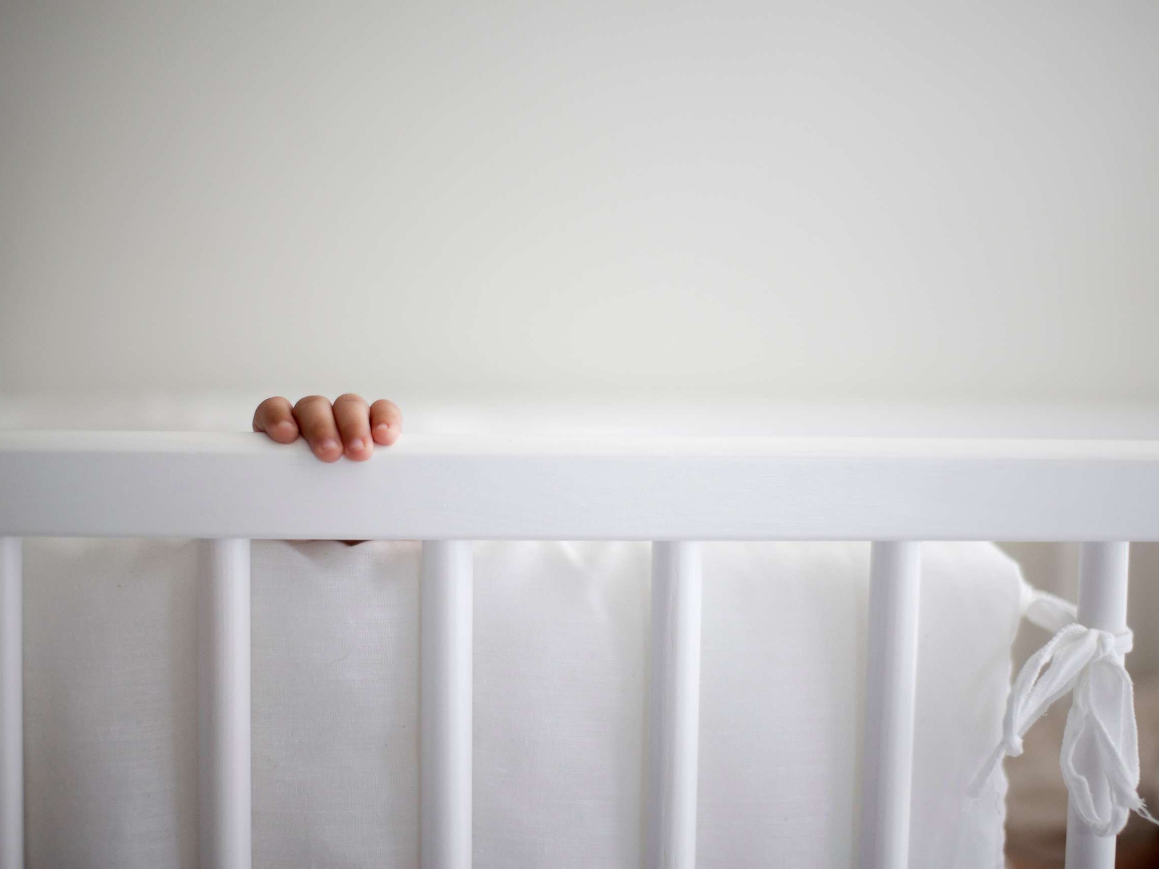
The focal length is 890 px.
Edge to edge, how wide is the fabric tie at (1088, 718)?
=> 45 mm
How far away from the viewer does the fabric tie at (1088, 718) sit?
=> 302 mm
